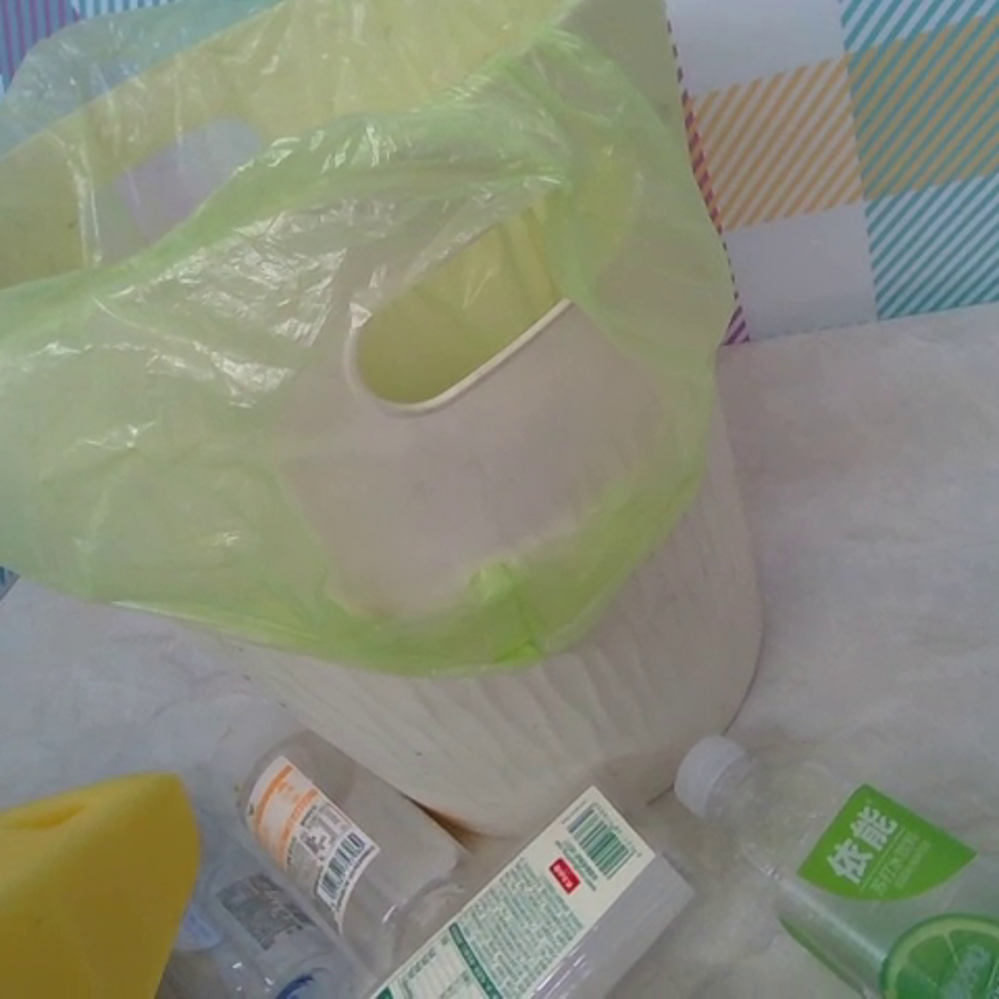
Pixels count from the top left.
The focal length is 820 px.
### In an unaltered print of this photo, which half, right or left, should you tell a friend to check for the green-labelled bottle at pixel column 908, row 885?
right

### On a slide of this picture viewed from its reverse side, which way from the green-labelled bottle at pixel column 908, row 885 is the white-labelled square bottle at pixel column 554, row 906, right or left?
right

